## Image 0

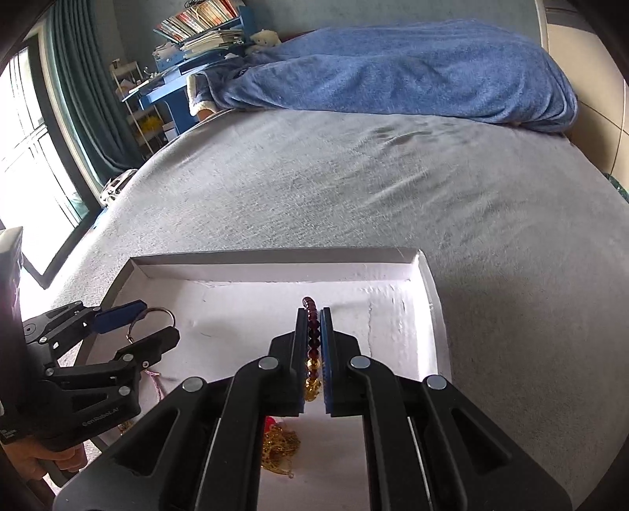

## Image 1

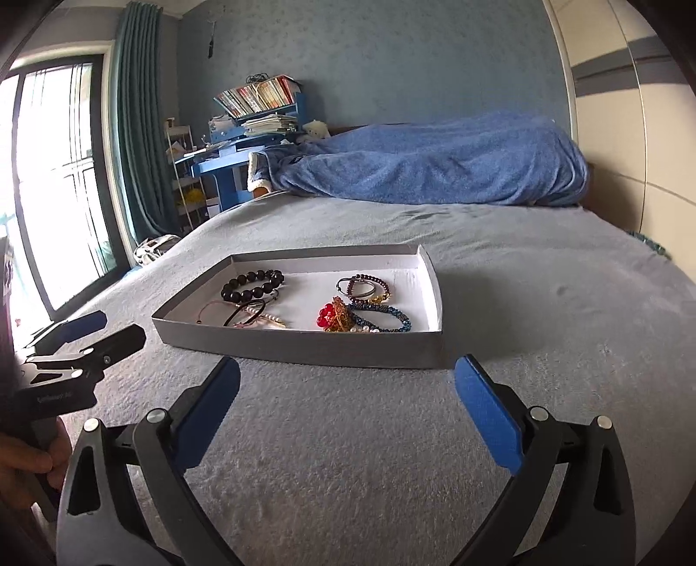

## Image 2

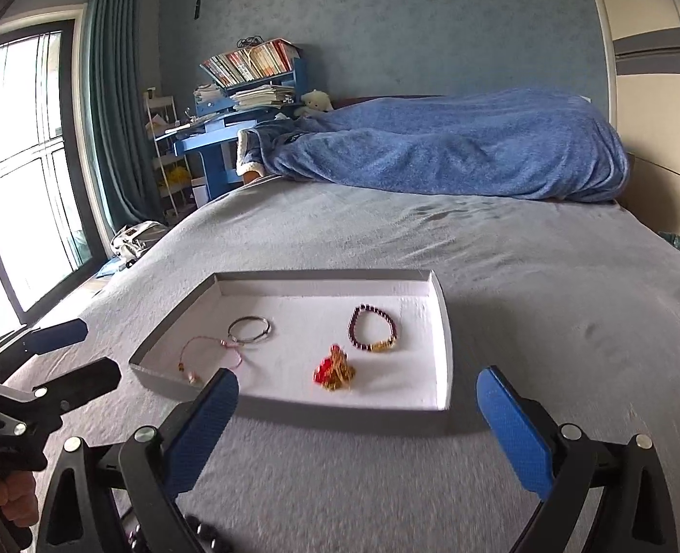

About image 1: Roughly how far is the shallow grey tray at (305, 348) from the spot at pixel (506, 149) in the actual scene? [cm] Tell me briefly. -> Looks like 99.2 centimetres.
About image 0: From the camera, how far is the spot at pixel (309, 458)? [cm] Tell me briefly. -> Close to 10.7 centimetres.
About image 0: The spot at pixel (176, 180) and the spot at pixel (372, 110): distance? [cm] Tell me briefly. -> 56.0 centimetres
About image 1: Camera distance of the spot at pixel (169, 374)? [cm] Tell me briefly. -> Roughly 21.1 centimetres from the viewpoint.
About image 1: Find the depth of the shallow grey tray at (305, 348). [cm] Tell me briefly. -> Estimated at 20.7 centimetres.
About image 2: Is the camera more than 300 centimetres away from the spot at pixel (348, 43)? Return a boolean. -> false
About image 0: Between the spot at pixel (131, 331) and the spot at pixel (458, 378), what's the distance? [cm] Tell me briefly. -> 29.2 centimetres or so.
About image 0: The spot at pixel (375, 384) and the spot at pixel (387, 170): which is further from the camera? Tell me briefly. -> The spot at pixel (387, 170) lies farther out.
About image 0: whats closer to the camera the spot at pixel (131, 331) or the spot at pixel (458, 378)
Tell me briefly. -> Looks like the spot at pixel (458, 378).
